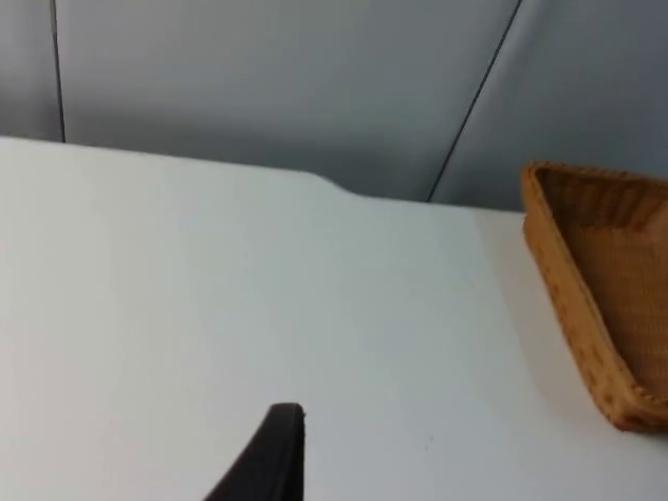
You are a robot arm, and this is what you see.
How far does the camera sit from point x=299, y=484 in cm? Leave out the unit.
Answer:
9.9
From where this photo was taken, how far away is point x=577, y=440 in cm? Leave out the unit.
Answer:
52.5
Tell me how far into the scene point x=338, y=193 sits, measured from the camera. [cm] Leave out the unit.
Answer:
69.2
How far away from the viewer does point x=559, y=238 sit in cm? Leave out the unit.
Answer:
60.3
